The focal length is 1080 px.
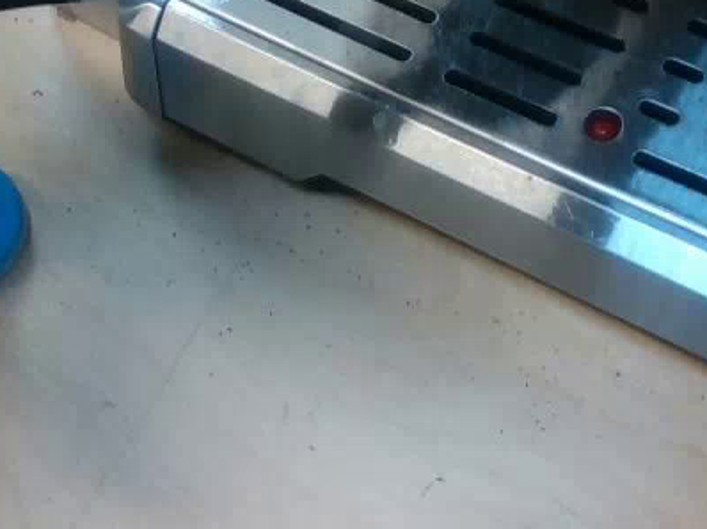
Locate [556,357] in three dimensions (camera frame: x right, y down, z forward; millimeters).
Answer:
(64, 30, 344)

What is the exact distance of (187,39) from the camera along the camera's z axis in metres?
0.343

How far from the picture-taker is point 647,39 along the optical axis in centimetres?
32.4

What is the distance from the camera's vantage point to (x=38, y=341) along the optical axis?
0.362 metres

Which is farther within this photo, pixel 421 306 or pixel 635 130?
pixel 421 306

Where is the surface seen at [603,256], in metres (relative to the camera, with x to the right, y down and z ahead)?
(0.070, -0.002, 0.307)

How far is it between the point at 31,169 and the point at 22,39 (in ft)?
0.189

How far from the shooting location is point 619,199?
30.5 centimetres

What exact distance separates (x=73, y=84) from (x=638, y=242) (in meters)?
0.218

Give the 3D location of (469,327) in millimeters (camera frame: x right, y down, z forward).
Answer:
(38, 20, 351)

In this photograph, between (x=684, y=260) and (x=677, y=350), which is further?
(x=677, y=350)

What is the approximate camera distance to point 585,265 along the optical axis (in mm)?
316

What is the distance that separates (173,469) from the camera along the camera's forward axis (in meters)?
0.340

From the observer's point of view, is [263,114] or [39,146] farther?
[39,146]

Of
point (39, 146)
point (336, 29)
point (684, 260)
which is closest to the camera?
point (684, 260)

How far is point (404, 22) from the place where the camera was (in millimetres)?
335

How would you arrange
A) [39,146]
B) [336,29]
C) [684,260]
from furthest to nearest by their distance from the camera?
[39,146]
[336,29]
[684,260]

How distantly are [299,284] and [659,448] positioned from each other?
0.410 ft

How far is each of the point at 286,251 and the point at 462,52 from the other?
0.090 metres

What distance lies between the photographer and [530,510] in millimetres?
325

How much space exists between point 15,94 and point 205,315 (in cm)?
11.9

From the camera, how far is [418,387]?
344mm

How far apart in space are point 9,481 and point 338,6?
183 mm
